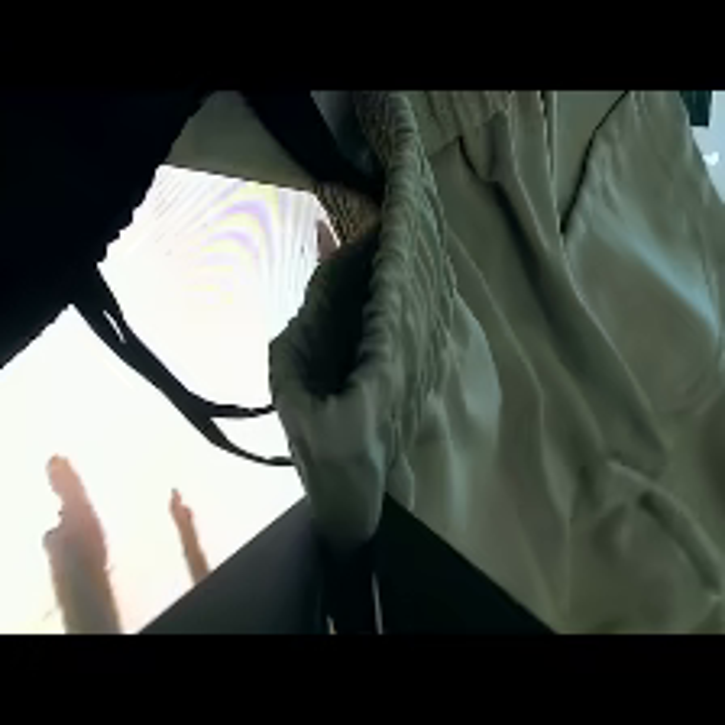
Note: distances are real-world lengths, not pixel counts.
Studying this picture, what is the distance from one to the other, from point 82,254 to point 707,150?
0.39m

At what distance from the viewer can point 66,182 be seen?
0.22 metres

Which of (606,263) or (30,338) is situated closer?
(30,338)

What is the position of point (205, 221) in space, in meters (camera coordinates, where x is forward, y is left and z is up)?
(0.257, 0.044, 0.051)

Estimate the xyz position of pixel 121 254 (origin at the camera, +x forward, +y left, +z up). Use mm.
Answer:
(239, 67, 37)

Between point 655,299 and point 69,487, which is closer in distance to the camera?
point 69,487

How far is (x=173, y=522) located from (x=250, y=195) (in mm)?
113

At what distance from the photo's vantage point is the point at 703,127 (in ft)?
1.49

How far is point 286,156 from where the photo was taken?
0.27 metres

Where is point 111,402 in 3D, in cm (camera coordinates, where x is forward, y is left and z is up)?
(24.1, 7.0, -0.9)

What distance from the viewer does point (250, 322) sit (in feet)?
0.88

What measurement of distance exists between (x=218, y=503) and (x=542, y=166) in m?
0.20

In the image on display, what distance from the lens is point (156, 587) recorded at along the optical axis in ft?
0.83

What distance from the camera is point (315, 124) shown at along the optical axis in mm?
255

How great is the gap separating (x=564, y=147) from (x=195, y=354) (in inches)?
8.39

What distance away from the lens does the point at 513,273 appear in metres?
0.34

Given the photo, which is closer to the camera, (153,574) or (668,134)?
(153,574)

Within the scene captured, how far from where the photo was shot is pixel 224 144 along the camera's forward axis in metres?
0.25

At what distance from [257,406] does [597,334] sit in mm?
178

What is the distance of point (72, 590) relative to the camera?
23.7cm
